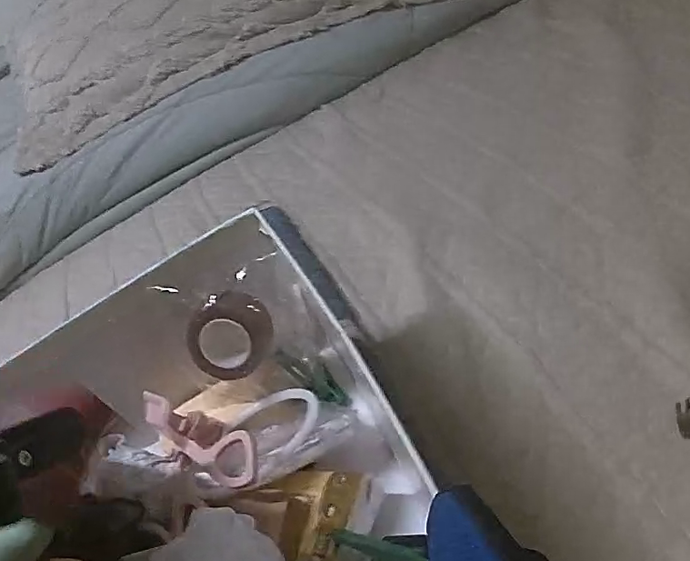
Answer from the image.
The camera's distance to the point at <538, 371> comes out to 12 in.
As the crow flies, the point at <322, 466> to the point at <538, 371> is 6 in.
A straight line from the point at <152, 311> to the point at <55, 21> would be 26 in long.
